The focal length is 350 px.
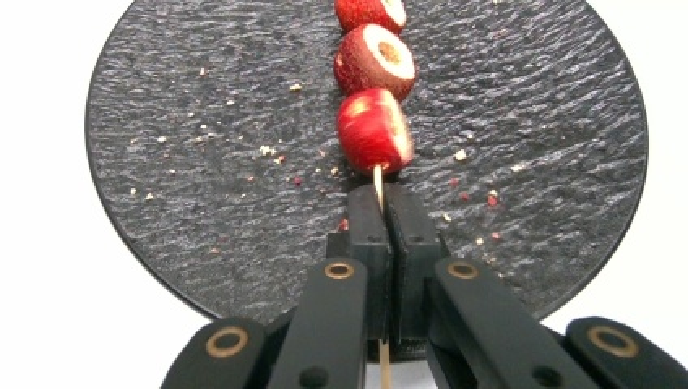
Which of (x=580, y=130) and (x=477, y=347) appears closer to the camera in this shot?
(x=477, y=347)

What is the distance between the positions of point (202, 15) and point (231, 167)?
0.251ft

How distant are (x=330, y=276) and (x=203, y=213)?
65 mm

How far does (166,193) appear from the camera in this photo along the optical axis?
116mm

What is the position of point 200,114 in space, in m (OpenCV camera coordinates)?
(-0.056, -0.031, 0.136)

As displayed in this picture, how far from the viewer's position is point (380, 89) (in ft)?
0.338

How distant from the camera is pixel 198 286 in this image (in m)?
0.101

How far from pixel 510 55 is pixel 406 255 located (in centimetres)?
12.3

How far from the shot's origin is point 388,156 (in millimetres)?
98

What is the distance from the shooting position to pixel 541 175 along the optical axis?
5.01 inches

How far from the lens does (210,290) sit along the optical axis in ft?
0.330

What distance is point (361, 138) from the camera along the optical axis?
0.315ft

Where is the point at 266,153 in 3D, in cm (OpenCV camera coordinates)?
(-2.9, -1.6, 13.3)

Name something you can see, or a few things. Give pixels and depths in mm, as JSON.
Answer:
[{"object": "skewer", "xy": [377, 179], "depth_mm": 104}, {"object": "dark plate", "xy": [202, 162], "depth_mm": 127}]

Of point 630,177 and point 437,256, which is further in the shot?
point 630,177

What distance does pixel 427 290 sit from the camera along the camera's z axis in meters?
0.074

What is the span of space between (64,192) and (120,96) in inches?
1.79

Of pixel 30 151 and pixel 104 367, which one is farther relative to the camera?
pixel 30 151
